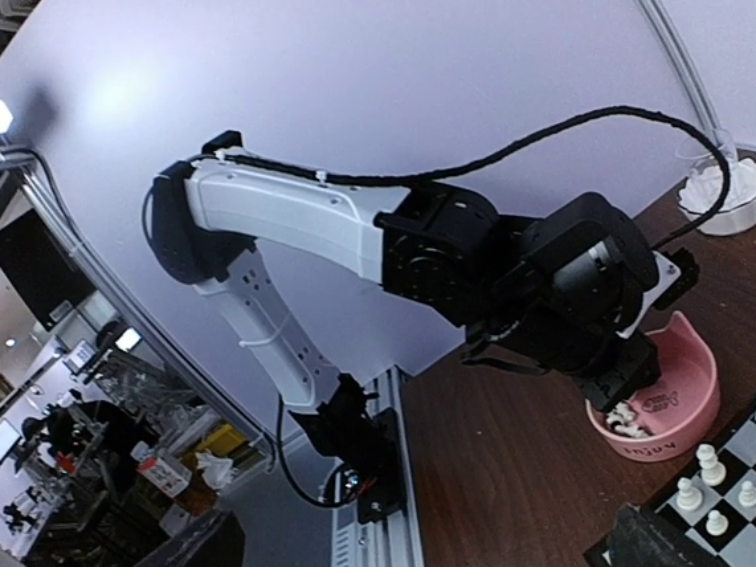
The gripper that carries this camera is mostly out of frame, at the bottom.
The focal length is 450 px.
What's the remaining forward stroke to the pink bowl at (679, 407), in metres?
0.221 m.
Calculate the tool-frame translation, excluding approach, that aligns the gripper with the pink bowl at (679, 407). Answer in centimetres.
Right: 23.1 cm, then down: 14.1 cm.
